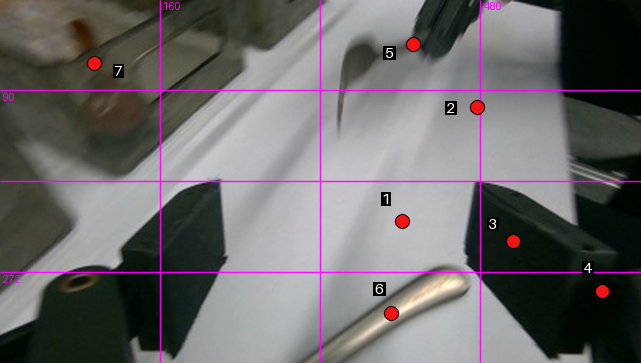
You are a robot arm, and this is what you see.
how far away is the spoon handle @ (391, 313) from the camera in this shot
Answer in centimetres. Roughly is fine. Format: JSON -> {"result_cm": 17}
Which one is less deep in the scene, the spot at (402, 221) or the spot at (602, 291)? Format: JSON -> {"result": "spot at (602, 291)"}
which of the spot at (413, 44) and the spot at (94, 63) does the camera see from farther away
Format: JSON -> {"result": "spot at (413, 44)"}
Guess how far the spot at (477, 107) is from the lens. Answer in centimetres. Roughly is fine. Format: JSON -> {"result_cm": 29}
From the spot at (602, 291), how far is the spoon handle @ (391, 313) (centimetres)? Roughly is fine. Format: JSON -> {"result_cm": 11}
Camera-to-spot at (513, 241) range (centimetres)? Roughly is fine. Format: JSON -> {"result_cm": 8}
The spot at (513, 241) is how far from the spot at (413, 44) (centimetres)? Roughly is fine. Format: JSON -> {"result_cm": 17}
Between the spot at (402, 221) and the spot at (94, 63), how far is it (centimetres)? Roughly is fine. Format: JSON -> {"result_cm": 18}
